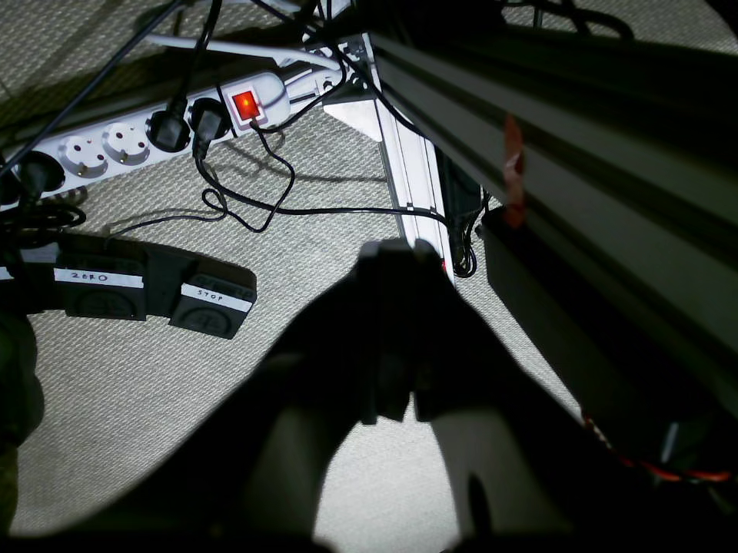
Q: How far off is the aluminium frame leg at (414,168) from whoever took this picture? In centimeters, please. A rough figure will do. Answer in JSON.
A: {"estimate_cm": 52}
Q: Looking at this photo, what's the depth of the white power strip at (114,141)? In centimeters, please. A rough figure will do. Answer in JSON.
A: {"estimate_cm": 41}
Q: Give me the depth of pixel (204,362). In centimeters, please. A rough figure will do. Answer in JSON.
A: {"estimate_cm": 67}
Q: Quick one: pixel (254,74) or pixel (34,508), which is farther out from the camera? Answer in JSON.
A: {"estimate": "pixel (34,508)"}
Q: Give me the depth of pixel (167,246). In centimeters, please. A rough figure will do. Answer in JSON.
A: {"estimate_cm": 56}
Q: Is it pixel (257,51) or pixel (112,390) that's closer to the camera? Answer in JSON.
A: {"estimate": "pixel (257,51)"}
